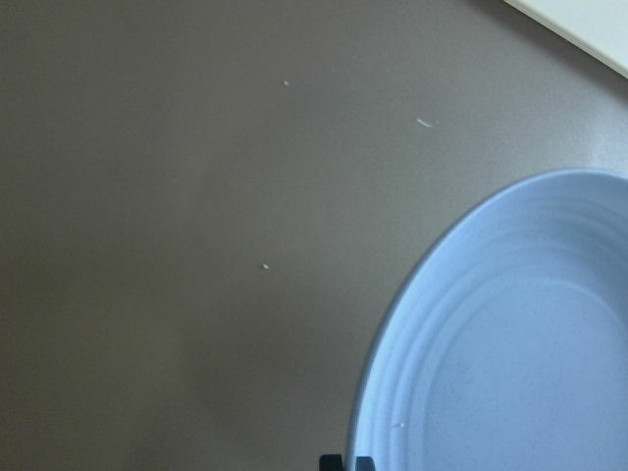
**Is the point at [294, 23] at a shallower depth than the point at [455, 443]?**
No.

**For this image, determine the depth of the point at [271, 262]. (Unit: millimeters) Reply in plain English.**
The camera is 237 millimetres from the point at [271, 262].

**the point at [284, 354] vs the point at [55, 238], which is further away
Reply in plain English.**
The point at [284, 354], by depth.

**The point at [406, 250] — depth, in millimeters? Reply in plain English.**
269 millimetres from the camera.

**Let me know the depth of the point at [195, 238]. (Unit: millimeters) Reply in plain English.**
It's about 222 millimetres away.

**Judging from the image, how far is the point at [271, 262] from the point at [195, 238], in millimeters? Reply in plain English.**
About 40 millimetres, straight-line.

